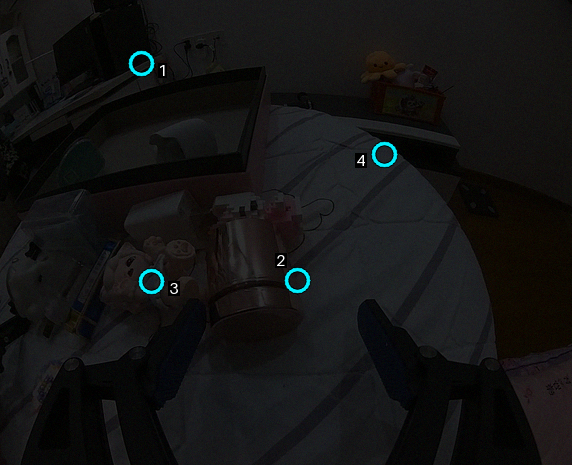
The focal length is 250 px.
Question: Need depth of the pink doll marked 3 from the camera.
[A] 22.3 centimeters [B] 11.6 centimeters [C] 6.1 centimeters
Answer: [B]

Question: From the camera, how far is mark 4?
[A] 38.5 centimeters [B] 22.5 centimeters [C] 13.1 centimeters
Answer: [B]

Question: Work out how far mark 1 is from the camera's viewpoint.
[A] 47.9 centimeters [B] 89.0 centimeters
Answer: [B]

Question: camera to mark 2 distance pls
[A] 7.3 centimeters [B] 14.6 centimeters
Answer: [B]

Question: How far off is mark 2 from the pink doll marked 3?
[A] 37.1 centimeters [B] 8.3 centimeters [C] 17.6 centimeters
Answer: [B]

